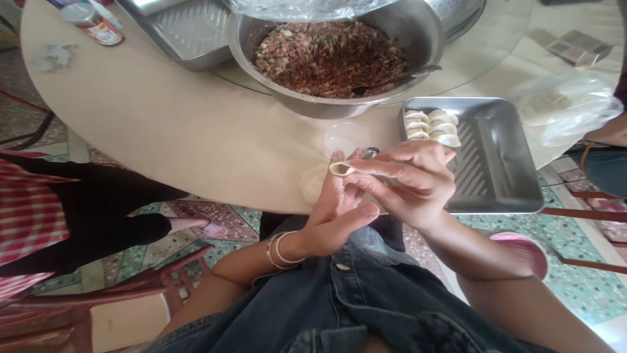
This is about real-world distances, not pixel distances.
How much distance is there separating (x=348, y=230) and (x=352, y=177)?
0.193 feet

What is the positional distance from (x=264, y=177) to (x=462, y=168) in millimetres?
356

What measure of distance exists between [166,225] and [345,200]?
798mm

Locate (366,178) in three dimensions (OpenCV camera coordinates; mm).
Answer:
(47, 2, 154)

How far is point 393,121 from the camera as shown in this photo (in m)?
0.32

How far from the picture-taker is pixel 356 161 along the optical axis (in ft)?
0.48

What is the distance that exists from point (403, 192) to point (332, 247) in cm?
8.7

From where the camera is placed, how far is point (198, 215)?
3.358 ft

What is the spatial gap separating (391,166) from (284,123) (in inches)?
9.42

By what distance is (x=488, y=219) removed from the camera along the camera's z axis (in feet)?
3.70

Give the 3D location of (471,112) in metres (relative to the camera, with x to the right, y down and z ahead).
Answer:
(0.307, -0.164, 0.328)

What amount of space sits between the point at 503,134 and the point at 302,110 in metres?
0.36

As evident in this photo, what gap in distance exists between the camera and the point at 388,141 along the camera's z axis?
322 mm

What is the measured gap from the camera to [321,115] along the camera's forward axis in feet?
0.90

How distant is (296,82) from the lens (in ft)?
0.86

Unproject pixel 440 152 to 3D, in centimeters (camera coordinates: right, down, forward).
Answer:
(11.2, -2.9, 15.1)

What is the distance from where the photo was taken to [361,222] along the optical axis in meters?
0.14

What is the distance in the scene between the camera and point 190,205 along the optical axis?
104.5 centimetres
